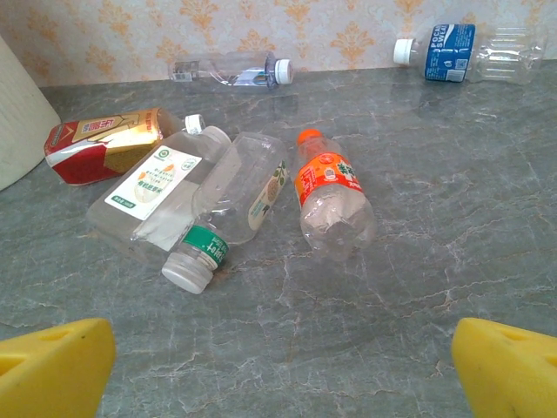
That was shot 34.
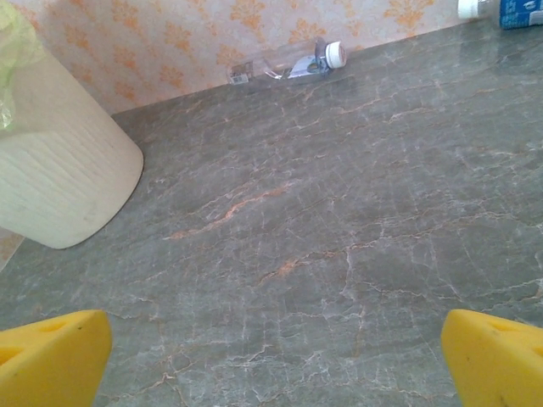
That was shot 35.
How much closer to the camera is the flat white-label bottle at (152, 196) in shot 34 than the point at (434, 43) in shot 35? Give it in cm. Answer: 9.0 centimeters
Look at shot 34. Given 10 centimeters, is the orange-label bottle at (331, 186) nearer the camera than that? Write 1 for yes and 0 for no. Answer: 0
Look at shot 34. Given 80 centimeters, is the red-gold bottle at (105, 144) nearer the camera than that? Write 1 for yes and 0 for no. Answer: 1
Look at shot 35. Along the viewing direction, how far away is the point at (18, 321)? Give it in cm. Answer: 45.9 centimeters
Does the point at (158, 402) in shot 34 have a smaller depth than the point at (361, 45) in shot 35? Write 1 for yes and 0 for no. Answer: 1
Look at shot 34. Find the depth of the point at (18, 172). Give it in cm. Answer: 46.0 centimeters
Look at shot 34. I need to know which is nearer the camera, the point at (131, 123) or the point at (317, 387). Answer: the point at (317, 387)
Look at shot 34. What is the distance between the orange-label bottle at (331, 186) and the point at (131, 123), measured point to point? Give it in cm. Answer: 24.9 centimeters
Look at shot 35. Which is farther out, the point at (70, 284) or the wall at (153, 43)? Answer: the wall at (153, 43)
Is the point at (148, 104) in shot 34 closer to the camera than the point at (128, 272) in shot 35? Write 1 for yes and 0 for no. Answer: 0
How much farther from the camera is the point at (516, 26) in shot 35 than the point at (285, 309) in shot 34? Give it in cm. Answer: 7.1 centimeters
